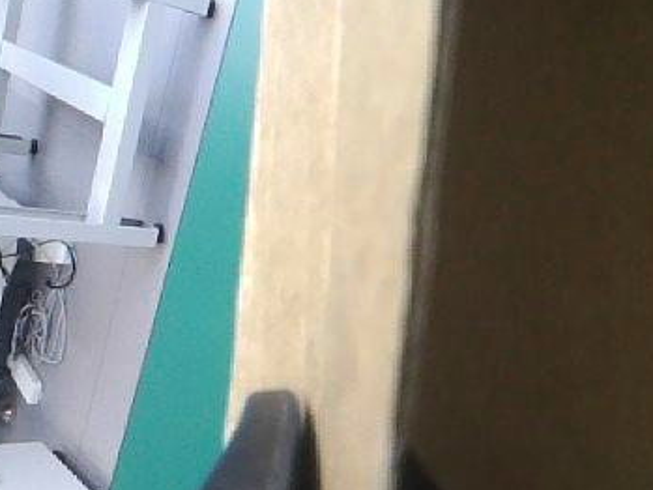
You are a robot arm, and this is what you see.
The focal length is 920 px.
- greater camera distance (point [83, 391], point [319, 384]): point [83, 391]
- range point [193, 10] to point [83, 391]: 0.92 metres
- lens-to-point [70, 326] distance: 2.23 metres
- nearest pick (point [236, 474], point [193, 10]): point [236, 474]
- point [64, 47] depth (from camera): 2.38 metres
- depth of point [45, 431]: 2.29 metres
